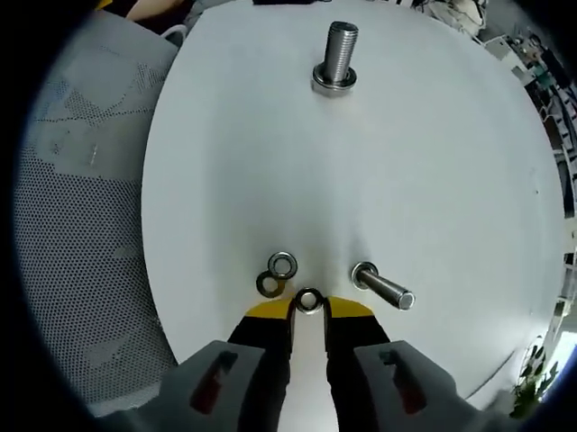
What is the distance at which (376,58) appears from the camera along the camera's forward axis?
0.150 meters

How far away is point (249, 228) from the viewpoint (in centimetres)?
13.0

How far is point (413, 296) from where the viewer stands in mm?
64

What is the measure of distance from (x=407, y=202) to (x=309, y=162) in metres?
0.083

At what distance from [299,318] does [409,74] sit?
0.272 m

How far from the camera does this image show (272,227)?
0.427 feet

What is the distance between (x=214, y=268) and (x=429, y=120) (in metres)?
0.237

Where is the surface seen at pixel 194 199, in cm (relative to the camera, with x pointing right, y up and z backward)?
(-8.4, 1.1, -13.2)

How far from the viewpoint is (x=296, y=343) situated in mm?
121

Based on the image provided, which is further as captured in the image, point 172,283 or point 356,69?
point 356,69

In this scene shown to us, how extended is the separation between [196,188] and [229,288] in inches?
3.21

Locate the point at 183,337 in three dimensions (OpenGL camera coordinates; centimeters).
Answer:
(-10.8, -11.5, -12.0)

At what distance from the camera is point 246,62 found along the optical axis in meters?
0.147

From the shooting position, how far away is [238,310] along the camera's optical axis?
12.4cm

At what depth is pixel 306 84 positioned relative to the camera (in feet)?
0.469

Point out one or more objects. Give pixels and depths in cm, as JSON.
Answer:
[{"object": "loose bolt", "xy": [383, 286], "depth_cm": 8.2}, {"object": "small washer", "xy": [308, 299], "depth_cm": 12.4}, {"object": "white worktop", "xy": [433, 162], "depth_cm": 13.6}, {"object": "threaded stud", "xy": [337, 56], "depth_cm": 10.0}]

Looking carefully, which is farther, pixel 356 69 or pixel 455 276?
pixel 356 69

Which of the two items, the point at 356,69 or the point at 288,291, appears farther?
the point at 356,69
